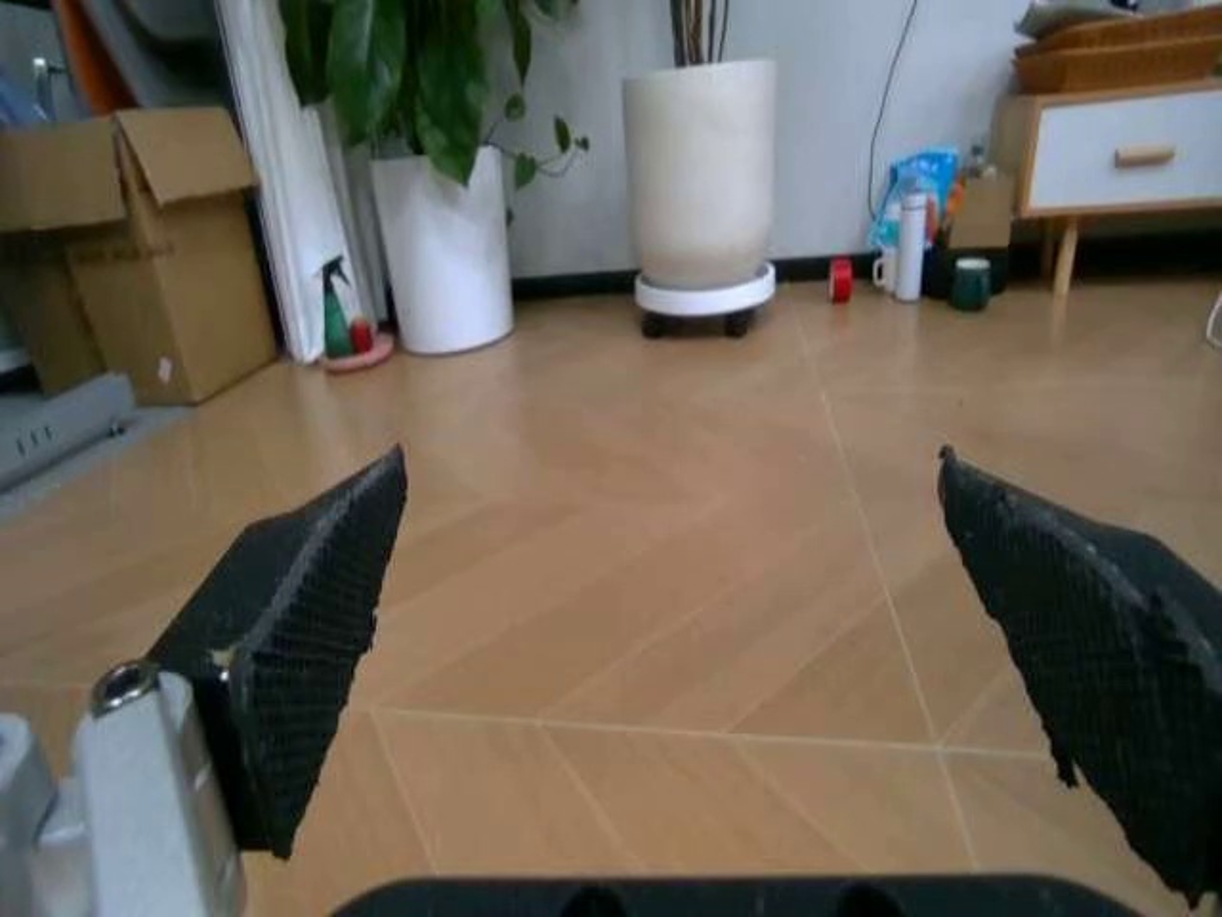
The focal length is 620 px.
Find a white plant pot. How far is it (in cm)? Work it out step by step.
Position in the image: (443, 228)
Edges: (387, 259), (507, 245)
Size in pixels = sqrt((507 - 387)^2 + (259 - 245)^2) = 121 px
Actual size: about 34.3 cm
Depth = focal length * actual size / size in pixels = 620 * 34.3 / 121 = 175.8 cm
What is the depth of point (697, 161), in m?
1.513
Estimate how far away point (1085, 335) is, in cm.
141.6
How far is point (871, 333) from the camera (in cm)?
159.0
